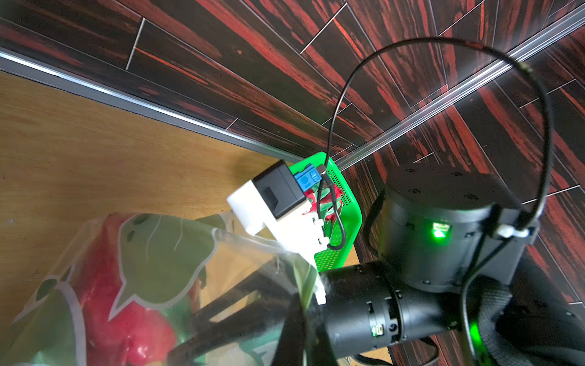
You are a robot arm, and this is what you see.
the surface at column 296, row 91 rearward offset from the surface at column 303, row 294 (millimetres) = 400
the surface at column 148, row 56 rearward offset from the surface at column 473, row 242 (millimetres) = 222
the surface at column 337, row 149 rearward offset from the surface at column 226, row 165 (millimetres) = 324
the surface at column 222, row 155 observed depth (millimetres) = 501
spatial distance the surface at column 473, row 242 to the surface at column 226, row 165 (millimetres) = 479
